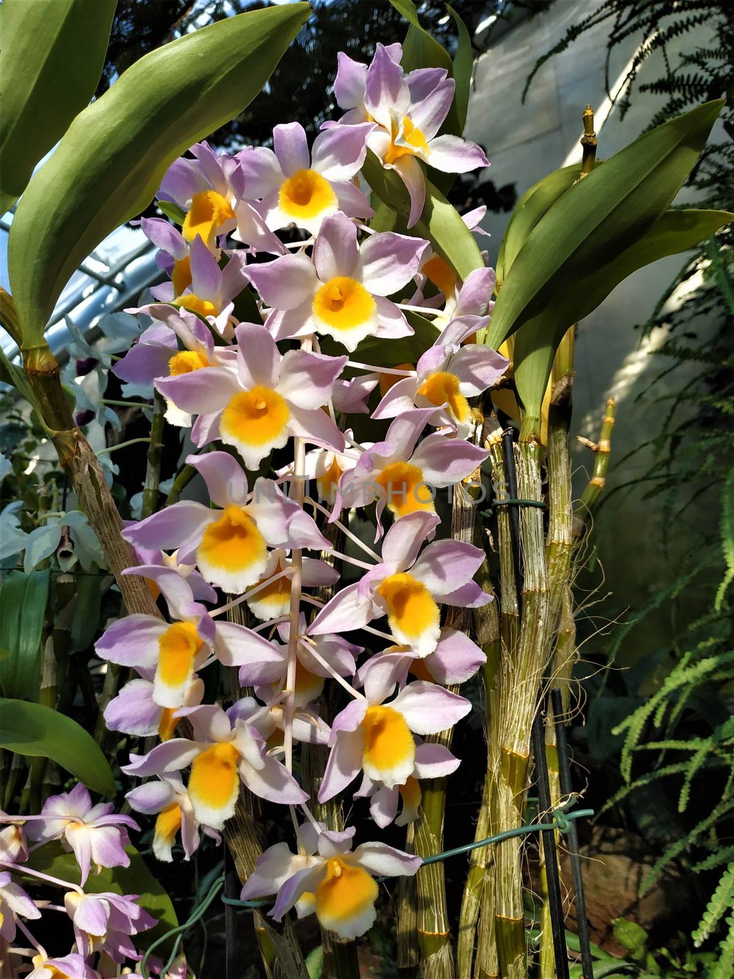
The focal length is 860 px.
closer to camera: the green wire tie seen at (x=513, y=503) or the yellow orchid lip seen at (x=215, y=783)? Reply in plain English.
Depth-wise, of the green wire tie seen at (x=513, y=503) and the yellow orchid lip seen at (x=215, y=783), the nearer is the yellow orchid lip.

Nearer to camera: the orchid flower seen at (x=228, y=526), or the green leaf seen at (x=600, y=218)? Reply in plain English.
For the orchid flower seen at (x=228, y=526) versus the green leaf seen at (x=600, y=218), closer to the camera is the orchid flower.

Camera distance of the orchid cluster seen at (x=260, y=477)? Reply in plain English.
Seen from the camera, the orchid cluster seen at (x=260, y=477) lies at a depth of 20.8 centimetres.

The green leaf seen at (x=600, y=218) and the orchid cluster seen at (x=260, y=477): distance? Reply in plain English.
In the real scene, the green leaf seen at (x=600, y=218) and the orchid cluster seen at (x=260, y=477) are separated by 11.2 centimetres, point to point.

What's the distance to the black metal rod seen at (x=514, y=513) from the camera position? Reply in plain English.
From the look of it, the black metal rod seen at (x=514, y=513) is 24.2 centimetres from the camera.

